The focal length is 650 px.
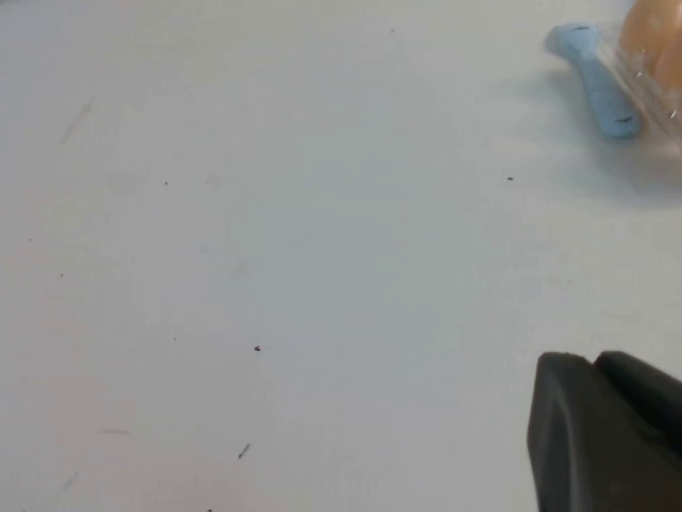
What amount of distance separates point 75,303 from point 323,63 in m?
0.27

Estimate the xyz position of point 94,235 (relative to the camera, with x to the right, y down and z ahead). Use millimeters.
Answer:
(-148, -16, 388)

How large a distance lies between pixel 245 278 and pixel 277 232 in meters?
0.04

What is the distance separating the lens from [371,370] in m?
0.28

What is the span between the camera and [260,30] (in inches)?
22.85

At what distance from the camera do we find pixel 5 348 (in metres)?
0.33

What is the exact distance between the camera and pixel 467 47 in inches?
19.43

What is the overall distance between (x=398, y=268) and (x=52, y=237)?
8.42 inches

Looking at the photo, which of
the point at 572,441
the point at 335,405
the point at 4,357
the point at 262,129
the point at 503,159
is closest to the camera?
the point at 572,441

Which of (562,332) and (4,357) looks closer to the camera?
(562,332)

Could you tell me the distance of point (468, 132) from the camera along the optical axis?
407 mm

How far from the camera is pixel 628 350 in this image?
267 millimetres

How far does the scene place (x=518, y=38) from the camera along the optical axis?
0.49 metres

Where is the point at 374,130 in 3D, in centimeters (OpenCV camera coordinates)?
(2.0, -8.7, 42.6)

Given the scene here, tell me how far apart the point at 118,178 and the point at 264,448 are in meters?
0.24

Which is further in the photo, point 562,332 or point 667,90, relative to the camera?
point 667,90

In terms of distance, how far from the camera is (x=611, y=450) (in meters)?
0.08

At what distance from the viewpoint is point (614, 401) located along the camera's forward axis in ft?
0.31

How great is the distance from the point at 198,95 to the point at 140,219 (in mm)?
151

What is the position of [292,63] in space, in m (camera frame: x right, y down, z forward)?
(-0.041, -0.159, 0.520)

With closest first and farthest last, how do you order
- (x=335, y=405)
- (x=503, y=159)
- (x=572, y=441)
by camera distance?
(x=572, y=441), (x=335, y=405), (x=503, y=159)

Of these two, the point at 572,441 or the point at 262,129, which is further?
the point at 262,129

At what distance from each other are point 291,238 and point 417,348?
10.7cm
